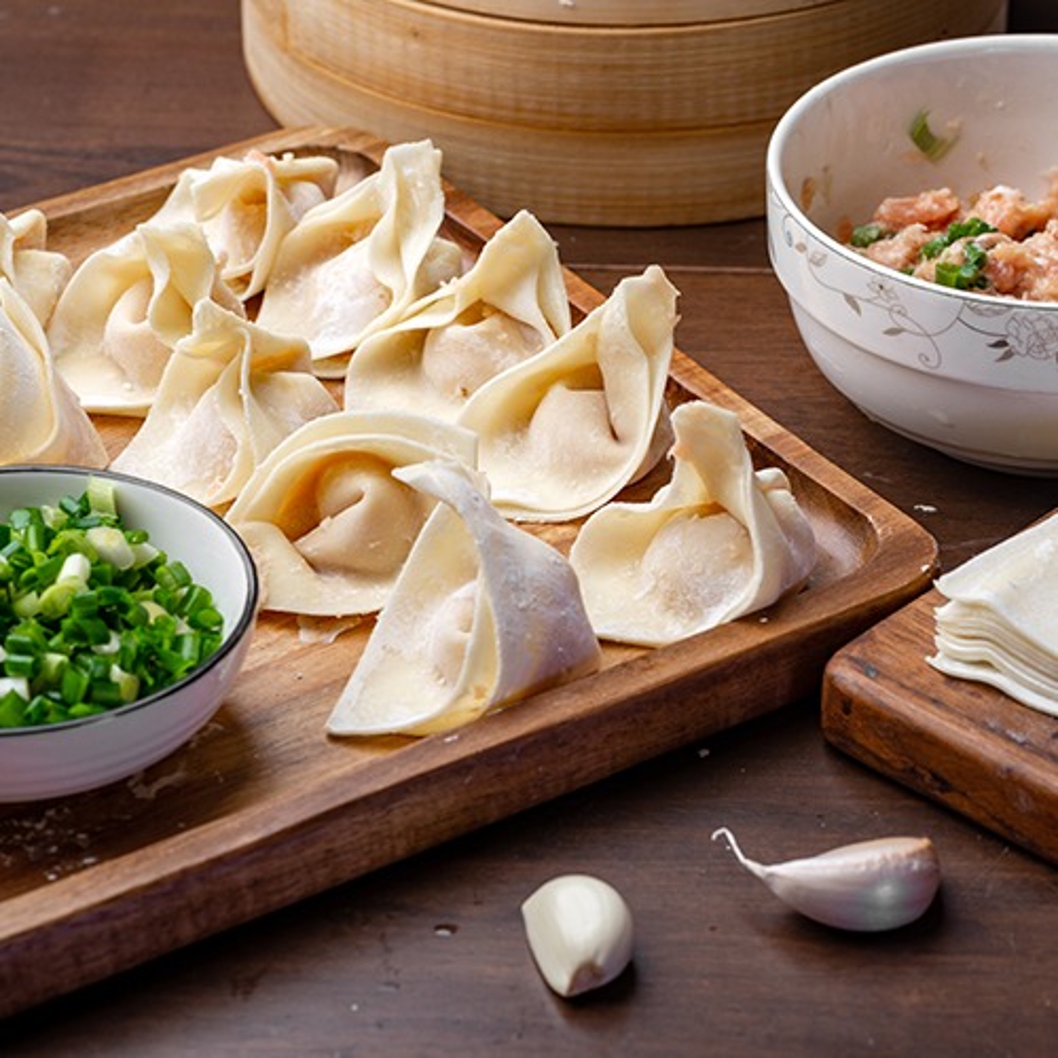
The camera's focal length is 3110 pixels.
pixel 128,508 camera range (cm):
67.9
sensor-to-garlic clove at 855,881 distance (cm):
61.4
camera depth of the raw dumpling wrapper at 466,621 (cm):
65.9
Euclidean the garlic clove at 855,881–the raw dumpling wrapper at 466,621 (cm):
10.2
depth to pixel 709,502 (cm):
68.8
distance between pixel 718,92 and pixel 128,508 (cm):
24.3
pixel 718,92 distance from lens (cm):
84.2
